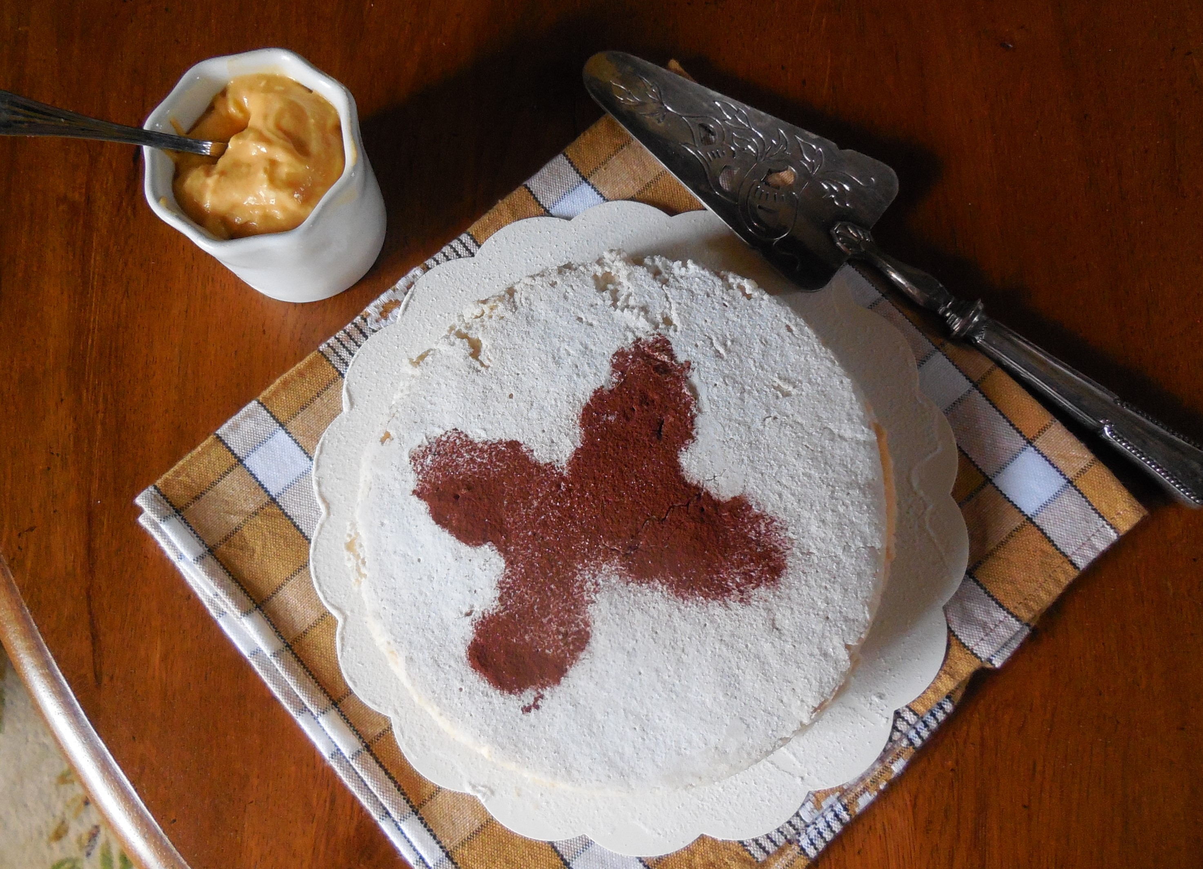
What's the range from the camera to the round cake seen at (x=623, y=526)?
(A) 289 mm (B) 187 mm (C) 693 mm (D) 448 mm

A

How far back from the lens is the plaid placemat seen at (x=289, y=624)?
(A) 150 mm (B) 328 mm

B

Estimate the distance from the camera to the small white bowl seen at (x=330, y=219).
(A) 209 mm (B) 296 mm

B

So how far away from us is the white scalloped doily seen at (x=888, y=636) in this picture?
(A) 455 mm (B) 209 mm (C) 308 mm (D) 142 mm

C

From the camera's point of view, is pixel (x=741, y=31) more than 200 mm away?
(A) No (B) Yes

B

